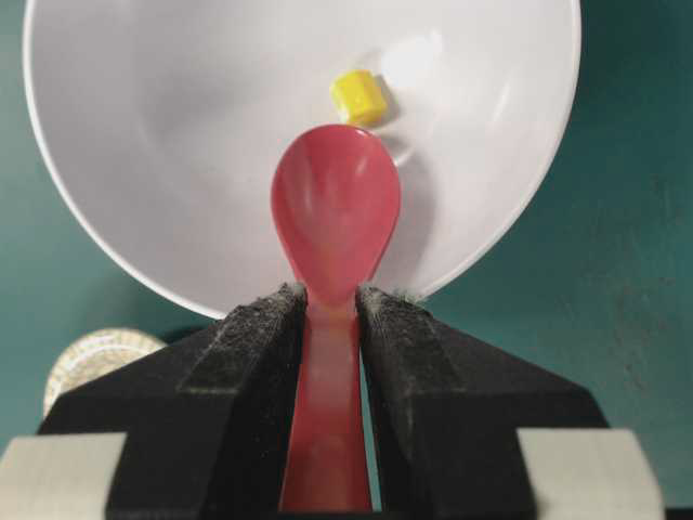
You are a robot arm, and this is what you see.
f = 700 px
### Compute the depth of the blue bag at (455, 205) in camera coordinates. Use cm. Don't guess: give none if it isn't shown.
none

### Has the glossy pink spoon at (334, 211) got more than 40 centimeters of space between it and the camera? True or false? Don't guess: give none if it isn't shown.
false

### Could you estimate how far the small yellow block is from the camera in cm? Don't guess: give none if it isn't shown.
22.6 centimeters

